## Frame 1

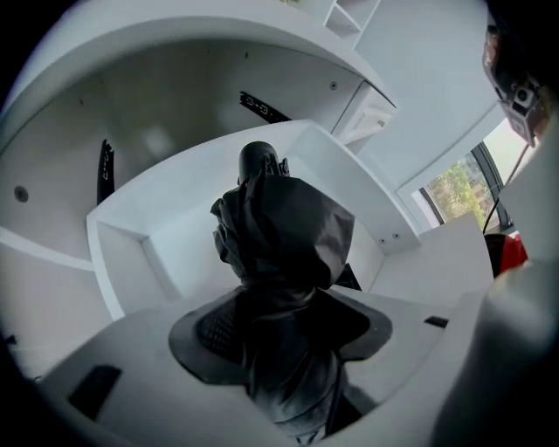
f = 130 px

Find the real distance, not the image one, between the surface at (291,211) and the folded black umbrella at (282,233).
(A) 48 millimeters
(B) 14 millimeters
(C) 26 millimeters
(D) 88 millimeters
(B) 14 millimeters
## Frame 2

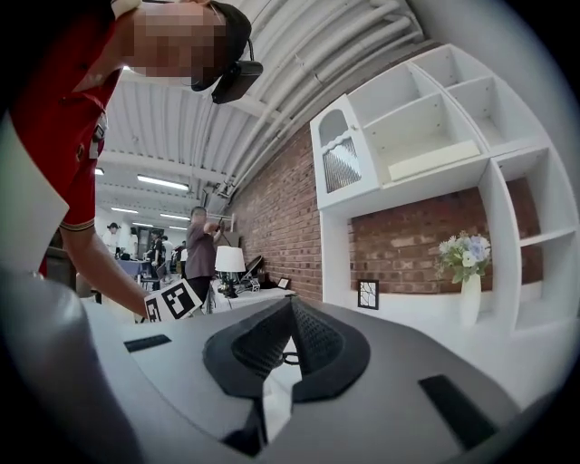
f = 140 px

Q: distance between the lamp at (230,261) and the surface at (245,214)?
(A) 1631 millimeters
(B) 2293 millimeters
(A) 1631 millimeters
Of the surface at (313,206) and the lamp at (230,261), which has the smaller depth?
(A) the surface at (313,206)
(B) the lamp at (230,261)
(B) the lamp at (230,261)
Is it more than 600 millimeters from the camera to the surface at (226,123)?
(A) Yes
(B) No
(A) Yes
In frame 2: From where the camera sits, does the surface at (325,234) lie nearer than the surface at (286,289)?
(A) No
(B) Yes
(B) Yes
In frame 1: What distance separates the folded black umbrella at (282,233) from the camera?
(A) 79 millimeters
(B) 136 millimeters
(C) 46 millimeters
(A) 79 millimeters
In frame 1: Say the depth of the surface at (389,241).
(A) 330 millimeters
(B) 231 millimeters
(B) 231 millimeters
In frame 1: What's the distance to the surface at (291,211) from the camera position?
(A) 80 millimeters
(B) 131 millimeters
(A) 80 millimeters
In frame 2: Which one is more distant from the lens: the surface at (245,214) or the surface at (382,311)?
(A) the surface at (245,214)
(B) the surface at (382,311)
(A) the surface at (245,214)
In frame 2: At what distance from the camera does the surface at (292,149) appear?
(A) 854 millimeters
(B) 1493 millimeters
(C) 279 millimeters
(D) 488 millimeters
(B) 1493 millimeters
